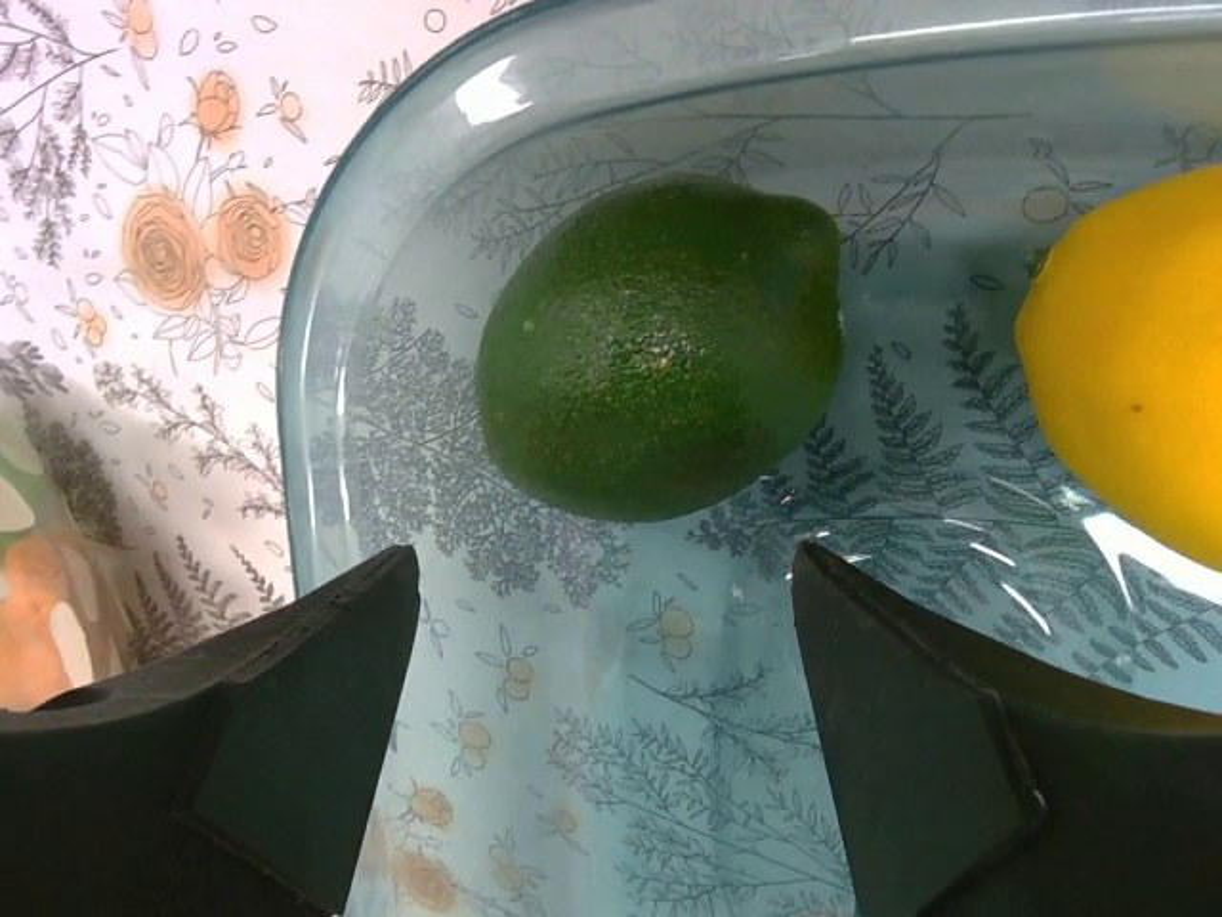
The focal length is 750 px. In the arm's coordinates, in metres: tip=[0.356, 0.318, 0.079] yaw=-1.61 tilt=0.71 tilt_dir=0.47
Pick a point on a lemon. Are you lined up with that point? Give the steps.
Lemon: at (1117, 329)
Where the gripper would land if it went straight down: (696, 482)
Offset right in the image ~ 0.081 m
Offset up in the image ~ 0.048 m
Image right, in the arm's axes = (cos(yaw), sin(yaw)) = (cos(-1.61), sin(-1.61)) = (-0.039, -0.999)
Image up, in the arm's axes = (-sin(yaw), cos(yaw)) = (0.999, -0.039)
Move = offset right * image right + offset up * image up = 0.081 * (-0.039, -0.999) + 0.048 * (0.999, -0.039) = (0.045, -0.083) m
Goal = tip + move = (0.356, 0.318) + (0.045, -0.083) = (0.401, 0.235) m
Length of the move = sqrt(0.045**2 + (-0.083)**2) = 0.094 m
Lined up (within 0.02 m)? 0.094 >= 0.02, so no
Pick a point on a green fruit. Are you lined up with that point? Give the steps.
Green fruit: at (659, 362)
Where the gripper would land if it went straight down: (696, 482)
Offset right in the image ~ 0.010 m (measured parallel to the ground, though from here the point appears left of the landing spot)
Offset up in the image ~ 0.040 m
Image right, in the arm's axes = (cos(yaw), sin(yaw)) = (cos(-1.61), sin(-1.61)) = (-0.039, -0.999)
Image up, in the arm's axes = (-sin(yaw), cos(yaw)) = (0.999, -0.039)
Move = offset right * image right + offset up * image up = 0.010 * (-0.039, -0.999) + 0.040 * (0.999, -0.039) = (0.040, -0.012) m
Goal = tip + move = (0.356, 0.318) + (0.040, -0.012) = (0.396, 0.306) m
Length of the move = sqrt(0.040**2 + (-0.012)**2) = 0.042 m
Lined up (within 0.02 m)? 0.042 >= 0.02, so no
